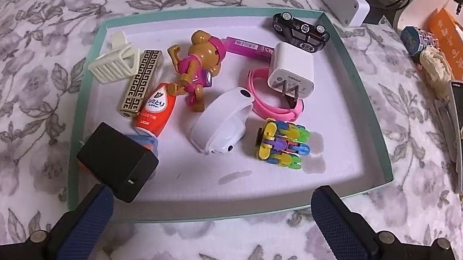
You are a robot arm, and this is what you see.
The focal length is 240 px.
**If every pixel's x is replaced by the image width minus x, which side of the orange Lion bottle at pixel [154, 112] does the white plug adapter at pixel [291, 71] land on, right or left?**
left

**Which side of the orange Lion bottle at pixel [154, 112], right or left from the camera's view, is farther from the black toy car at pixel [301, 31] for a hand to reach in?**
left

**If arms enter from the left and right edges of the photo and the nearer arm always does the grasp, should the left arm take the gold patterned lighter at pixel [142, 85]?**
yes

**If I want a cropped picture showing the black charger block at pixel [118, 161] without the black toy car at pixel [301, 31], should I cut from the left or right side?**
right

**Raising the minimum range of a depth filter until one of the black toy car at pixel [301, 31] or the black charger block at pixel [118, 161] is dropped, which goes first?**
the black charger block

